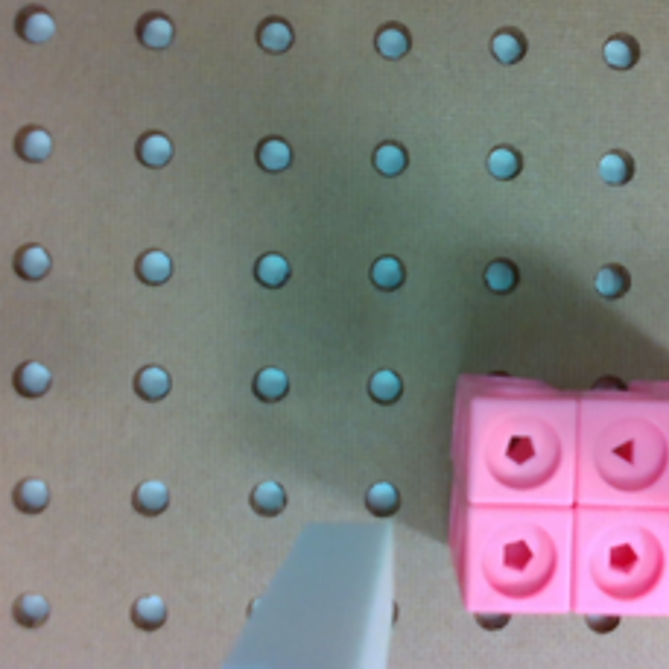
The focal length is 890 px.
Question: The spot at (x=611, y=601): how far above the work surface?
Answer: roughly 4.0 cm

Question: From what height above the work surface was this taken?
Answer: roughly 20.0 cm

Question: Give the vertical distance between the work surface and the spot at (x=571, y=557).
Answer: roughly 4.0 cm

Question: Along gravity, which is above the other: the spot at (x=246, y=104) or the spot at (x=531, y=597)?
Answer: the spot at (x=531, y=597)

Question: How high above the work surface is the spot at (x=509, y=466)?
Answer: roughly 3.7 cm

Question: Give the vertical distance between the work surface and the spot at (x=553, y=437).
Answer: roughly 3.9 cm

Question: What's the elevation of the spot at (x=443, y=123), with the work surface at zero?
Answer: roughly 0.0 cm

